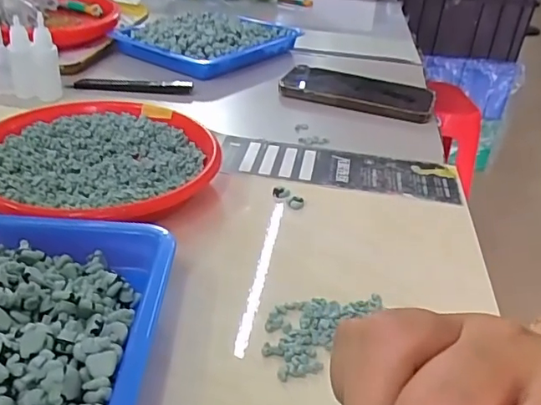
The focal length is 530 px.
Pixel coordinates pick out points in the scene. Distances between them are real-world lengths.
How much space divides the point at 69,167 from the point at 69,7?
0.414 metres

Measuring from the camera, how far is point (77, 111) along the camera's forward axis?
45.1cm

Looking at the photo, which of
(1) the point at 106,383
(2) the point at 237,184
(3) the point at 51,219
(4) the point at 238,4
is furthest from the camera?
(4) the point at 238,4

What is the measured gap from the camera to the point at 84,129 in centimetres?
43.2

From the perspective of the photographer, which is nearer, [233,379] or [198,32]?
[233,379]

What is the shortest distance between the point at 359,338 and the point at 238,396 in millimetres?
135

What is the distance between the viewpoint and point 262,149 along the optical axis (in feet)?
1.561

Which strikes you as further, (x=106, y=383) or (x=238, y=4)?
(x=238, y=4)

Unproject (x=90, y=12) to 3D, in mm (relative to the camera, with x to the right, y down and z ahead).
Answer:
(-241, -254, 716)

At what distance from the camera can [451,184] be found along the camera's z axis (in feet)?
1.445

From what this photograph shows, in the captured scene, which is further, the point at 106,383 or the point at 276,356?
the point at 276,356

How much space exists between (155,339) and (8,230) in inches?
4.46

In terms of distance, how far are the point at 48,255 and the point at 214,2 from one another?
92.4 centimetres

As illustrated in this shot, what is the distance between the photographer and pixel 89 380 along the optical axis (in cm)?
21.6

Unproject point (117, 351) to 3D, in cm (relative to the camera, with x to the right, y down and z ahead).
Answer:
(-6.6, 6.4, 22.8)

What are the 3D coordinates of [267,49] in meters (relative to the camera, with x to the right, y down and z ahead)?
(-0.004, -0.191, 0.666)

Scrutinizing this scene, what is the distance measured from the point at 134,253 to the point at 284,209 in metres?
0.121

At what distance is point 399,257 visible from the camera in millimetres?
350

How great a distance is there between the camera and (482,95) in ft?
7.266

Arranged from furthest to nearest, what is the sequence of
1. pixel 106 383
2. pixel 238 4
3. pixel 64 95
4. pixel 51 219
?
1. pixel 238 4
2. pixel 64 95
3. pixel 51 219
4. pixel 106 383

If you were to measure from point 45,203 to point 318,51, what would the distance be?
51.2cm

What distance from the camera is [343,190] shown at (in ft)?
1.373

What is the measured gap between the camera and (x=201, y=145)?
430 millimetres
